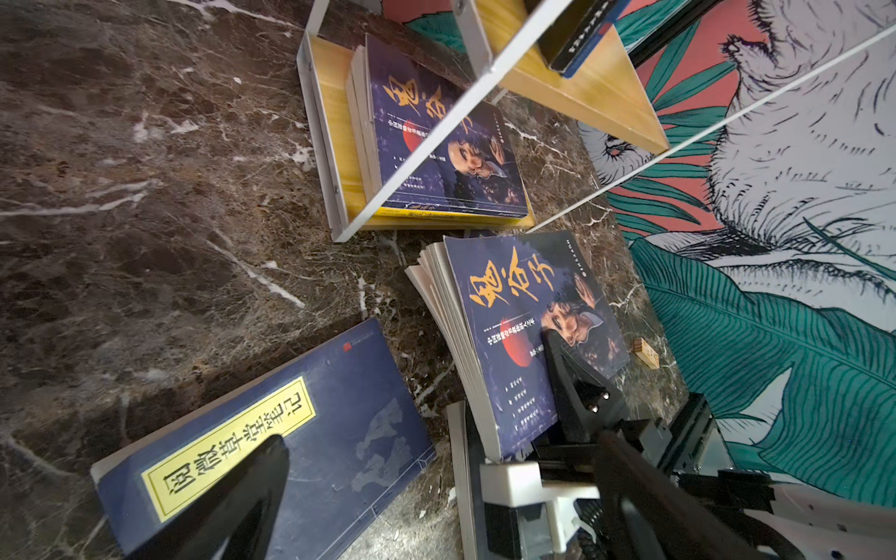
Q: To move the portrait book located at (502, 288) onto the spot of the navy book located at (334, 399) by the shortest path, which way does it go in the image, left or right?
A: left
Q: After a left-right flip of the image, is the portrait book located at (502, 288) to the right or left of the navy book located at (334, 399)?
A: left
